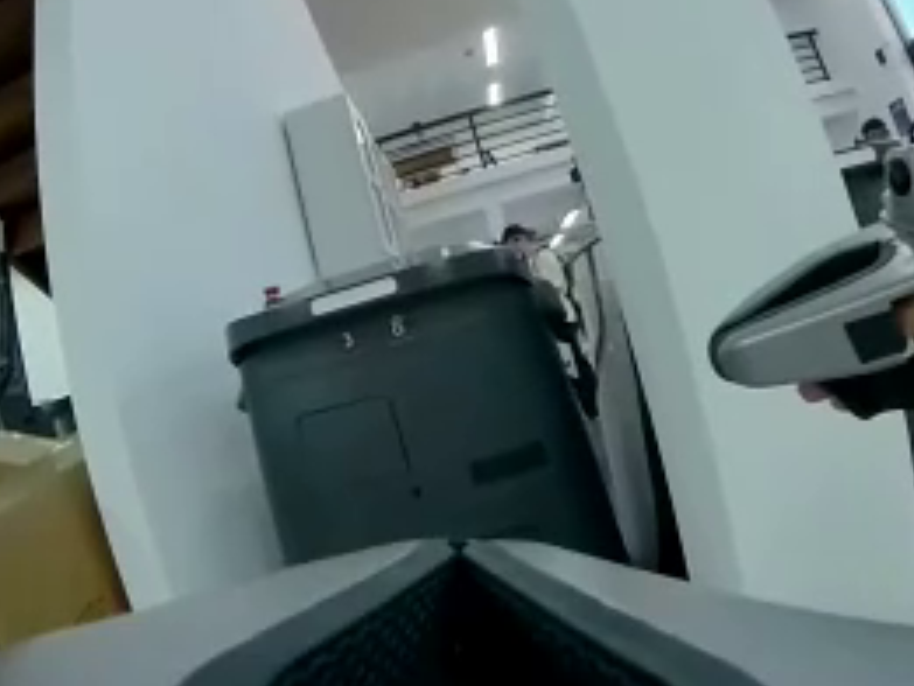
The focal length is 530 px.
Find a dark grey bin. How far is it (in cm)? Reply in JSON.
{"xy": [425, 418], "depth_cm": 77.1}
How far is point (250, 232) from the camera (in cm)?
141.3
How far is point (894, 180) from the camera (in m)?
0.20
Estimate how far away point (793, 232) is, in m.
0.45
